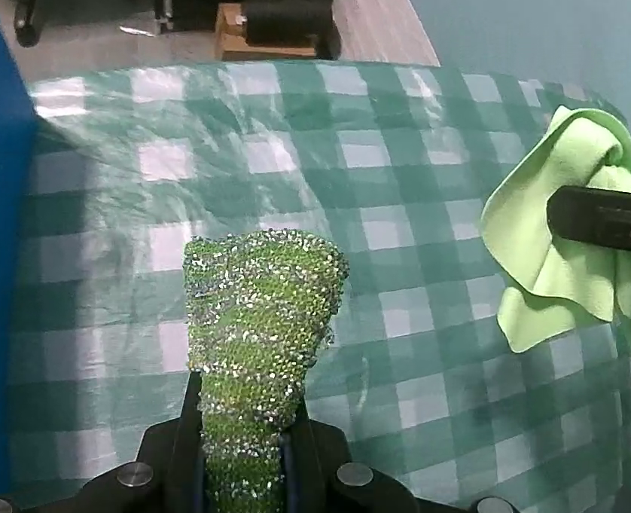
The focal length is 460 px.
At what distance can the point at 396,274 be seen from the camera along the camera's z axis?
0.991ft

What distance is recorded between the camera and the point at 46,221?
0.249 meters

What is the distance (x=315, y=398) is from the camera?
0.871ft

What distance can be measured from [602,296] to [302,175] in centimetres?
20.6

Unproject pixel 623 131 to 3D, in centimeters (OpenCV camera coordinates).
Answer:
(11.2, -4.4, 13.4)

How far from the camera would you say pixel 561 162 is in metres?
0.143

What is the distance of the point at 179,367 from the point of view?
9.81 inches

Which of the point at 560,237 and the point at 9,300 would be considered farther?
the point at 9,300

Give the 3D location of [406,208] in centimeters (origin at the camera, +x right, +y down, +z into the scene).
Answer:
(6.4, -3.3, 31.8)

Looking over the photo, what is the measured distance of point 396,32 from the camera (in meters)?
0.873

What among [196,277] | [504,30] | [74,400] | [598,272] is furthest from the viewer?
[504,30]

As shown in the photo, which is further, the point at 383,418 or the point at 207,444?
the point at 383,418

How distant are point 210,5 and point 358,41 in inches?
15.60

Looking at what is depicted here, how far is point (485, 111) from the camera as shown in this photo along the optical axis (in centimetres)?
36.8

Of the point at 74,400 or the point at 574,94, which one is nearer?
the point at 74,400

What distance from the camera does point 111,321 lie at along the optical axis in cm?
24.6

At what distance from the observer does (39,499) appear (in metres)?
0.204

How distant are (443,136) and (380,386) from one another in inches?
7.66

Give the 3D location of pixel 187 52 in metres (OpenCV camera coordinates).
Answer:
(-0.322, -0.547, 1.112)

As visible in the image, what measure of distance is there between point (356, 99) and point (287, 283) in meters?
0.272

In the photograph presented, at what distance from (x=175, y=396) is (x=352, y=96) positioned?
0.243 metres

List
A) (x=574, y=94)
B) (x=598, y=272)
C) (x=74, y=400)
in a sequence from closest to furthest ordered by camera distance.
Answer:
(x=598, y=272) < (x=74, y=400) < (x=574, y=94)

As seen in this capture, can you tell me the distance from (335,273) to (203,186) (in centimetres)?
20.1
